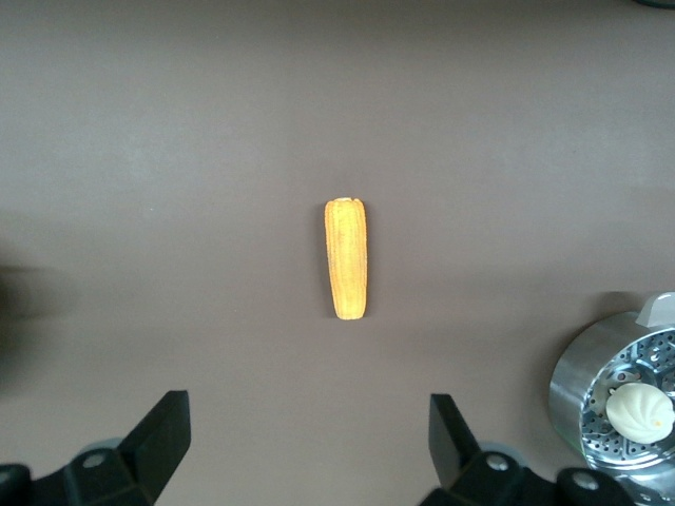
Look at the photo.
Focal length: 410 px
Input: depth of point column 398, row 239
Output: 21.6 inches
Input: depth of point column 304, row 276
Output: 21.7 inches
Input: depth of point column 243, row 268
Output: 21.6 inches
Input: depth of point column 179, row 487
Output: 23.2 inches
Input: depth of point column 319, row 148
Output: 20.9 inches
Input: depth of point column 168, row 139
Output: 20.7 inches
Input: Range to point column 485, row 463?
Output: 4.1 inches
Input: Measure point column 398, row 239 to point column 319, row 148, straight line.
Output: 6.3 inches
